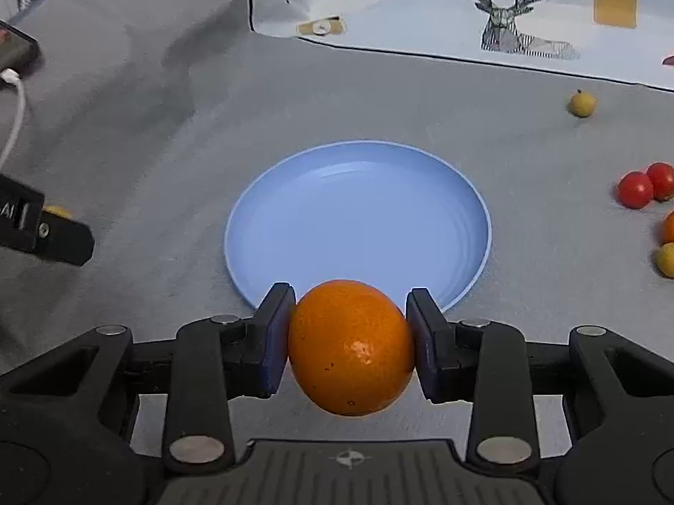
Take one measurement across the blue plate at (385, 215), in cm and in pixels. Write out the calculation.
True size: about 19.7 cm
Opposite edges: (228, 221), (491, 227)
Size in the image = sqrt((491 - 228)^2 + (227 - 221)^2) = 263 px
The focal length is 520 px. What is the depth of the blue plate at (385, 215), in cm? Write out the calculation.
Distance = focal length * true size / size in the image = 520 * 19.7 / 263 = 39.0 cm
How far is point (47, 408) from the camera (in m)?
0.060
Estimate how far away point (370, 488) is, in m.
0.052
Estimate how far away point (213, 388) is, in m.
0.072
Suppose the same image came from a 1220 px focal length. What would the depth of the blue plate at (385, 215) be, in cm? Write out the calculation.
Distance = focal length * true size / size in the image = 1220 * 19.7 / 263 = 91.4 cm
